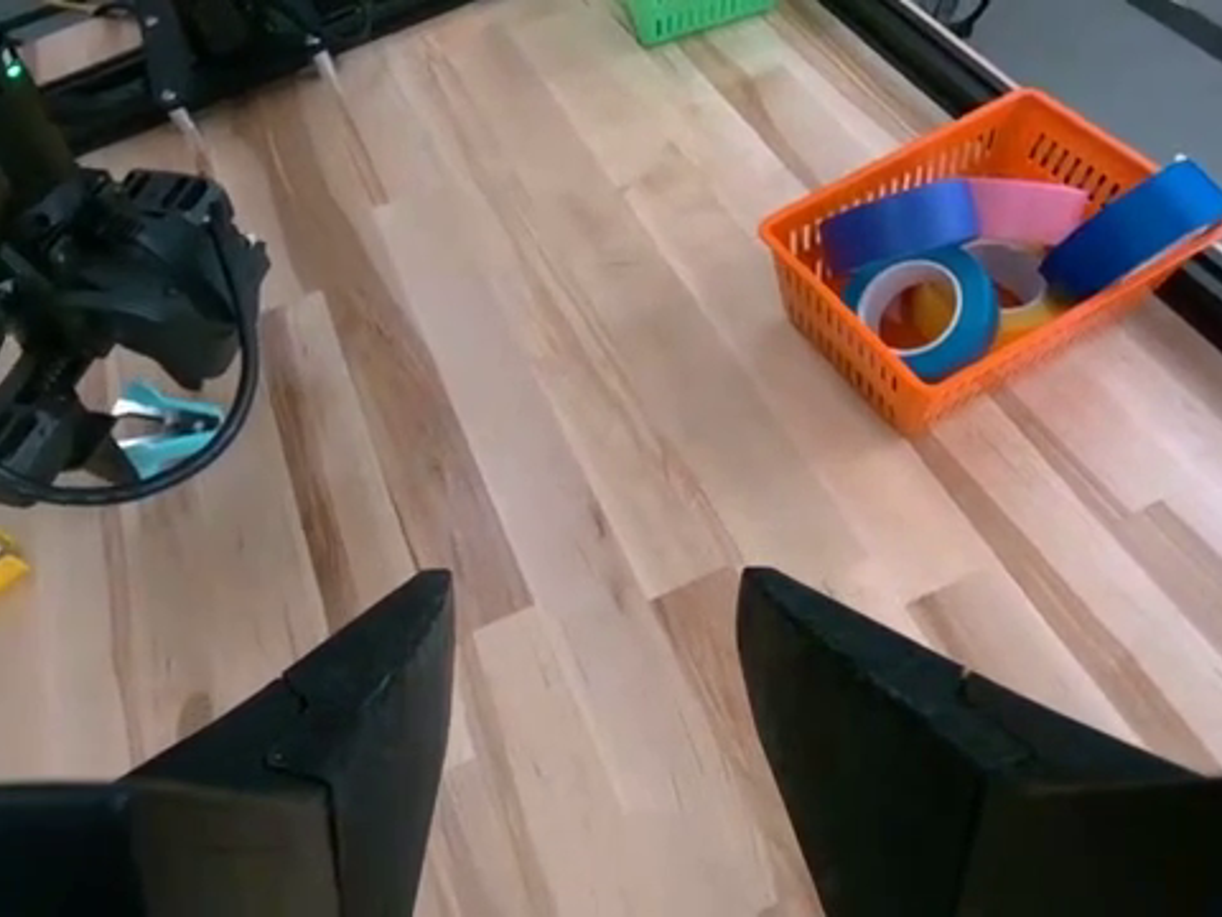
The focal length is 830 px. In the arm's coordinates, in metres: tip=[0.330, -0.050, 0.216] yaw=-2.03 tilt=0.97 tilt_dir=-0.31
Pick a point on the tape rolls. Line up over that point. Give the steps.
Tape rolls: pixel (927, 299)
Spot straight below the gripper: (694, 857)
Offset right in the image ~ 0.122 m
Offset up in the image ~ 0.205 m
Image right, in the arm's axes = (cos(yaw), sin(yaw)) = (cos(-2.03), sin(-2.03)) = (-0.443, -0.896)
Image up, in the arm's axes = (-sin(yaw), cos(yaw)) = (0.896, -0.443)
Move = offset right * image right + offset up * image up = 0.122 * (-0.443, -0.896) + 0.205 * (0.896, -0.443) = (0.130, -0.200) m
Target = tip + move = (0.330, -0.050) + (0.130, -0.200) = (0.460, -0.250) m
Length of the move = sqrt(0.130**2 + (-0.200)**2) = 0.239 m
Lined up to begin with (within 0.02 m)? 0.239 >= 0.02, so no
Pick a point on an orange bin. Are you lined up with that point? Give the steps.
Orange bin: pixel (851, 327)
Spot straight below the gripper: (694, 857)
Offset right in the image ~ 0.086 m
Offset up in the image ~ 0.187 m
Image right, in the arm's axes = (cos(yaw), sin(yaw)) = (cos(-2.03), sin(-2.03)) = (-0.443, -0.896)
Image up, in the arm's axes = (-sin(yaw), cos(yaw)) = (0.896, -0.443)
Move = offset right * image right + offset up * image up = 0.086 * (-0.443, -0.896) + 0.187 * (0.896, -0.443) = (0.129, -0.160) m
Target = tip + move = (0.330, -0.050) + (0.129, -0.160) = (0.459, -0.210) m
Length of the move = sqrt(0.129**2 + (-0.160)**2) = 0.206 m
Lined up (within 0.02 m)? 0.206 >= 0.02, so no
